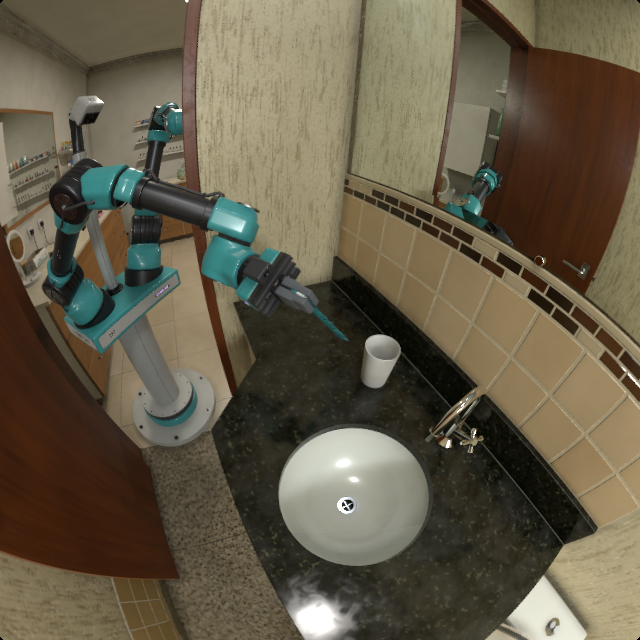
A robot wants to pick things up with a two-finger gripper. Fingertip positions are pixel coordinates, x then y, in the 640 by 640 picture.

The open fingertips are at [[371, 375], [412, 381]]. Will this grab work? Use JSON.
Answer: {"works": false, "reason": "slips"}

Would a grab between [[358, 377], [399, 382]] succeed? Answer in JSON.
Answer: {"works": false, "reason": "misses"}

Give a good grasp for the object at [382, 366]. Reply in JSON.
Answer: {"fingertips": [[356, 361], [398, 372]]}

